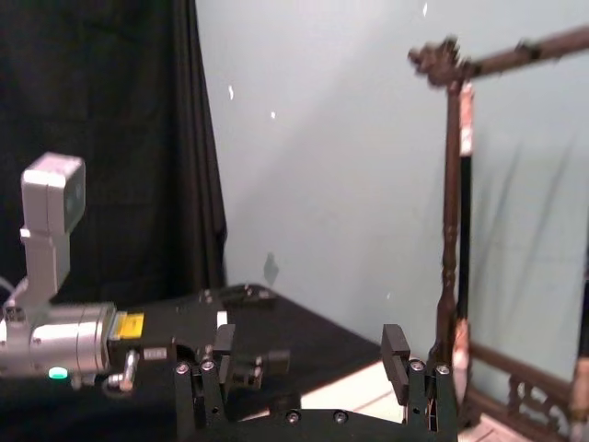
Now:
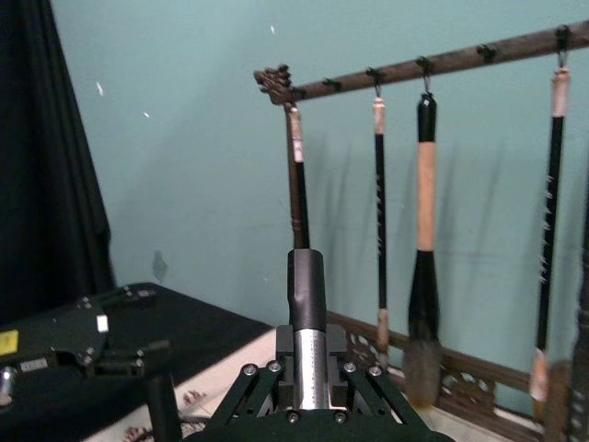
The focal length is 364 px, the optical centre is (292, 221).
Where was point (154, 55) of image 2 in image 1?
[286, 54]
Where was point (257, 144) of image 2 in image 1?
[393, 142]
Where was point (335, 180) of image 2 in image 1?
[495, 184]
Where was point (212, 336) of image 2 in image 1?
[323, 352]
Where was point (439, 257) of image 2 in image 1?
out of view
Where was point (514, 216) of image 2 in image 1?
out of view
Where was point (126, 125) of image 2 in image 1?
[252, 126]
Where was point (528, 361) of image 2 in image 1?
out of view
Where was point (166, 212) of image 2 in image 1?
[283, 214]
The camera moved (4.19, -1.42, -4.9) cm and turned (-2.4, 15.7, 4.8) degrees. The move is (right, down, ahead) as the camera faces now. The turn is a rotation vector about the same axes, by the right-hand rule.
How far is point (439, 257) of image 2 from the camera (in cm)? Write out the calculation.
Match in image 1: out of view, so can't triangulate
Depth by eye ≈ 39.3 cm
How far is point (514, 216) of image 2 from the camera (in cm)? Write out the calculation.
Match in image 1: out of view, so can't triangulate
Depth by eye ≈ 33.9 cm
